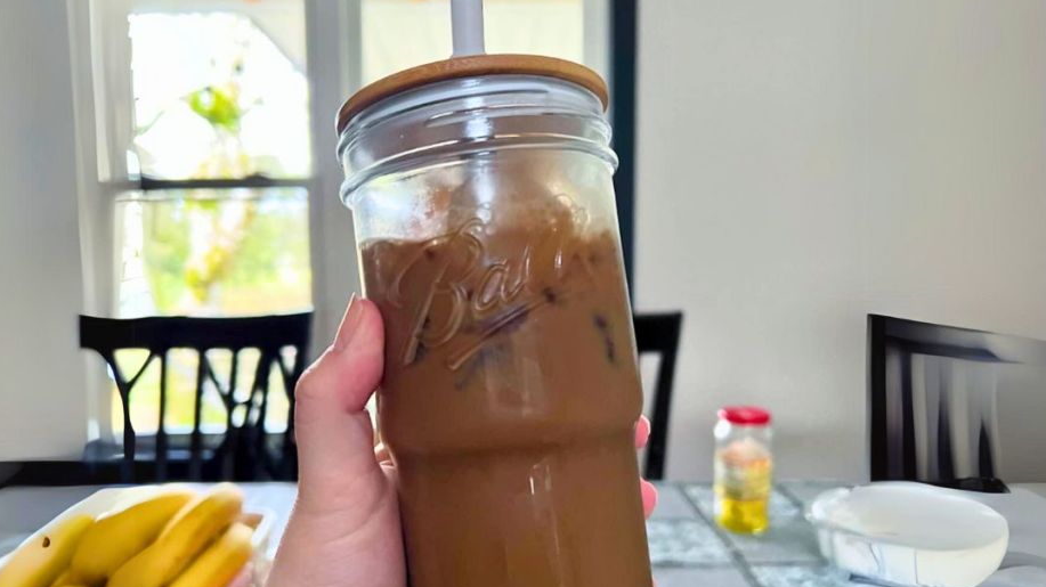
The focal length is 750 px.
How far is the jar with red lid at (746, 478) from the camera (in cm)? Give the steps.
Opposite edges: (743, 405), (742, 534)
True size ~ 13.5 cm
Apparent size = sqrt((743 - 742)**2 + (534 - 405)**2) = 129 px
Depth = focal length * true size / apparent size = 750 * 13.5 / 129 = 78.5 cm
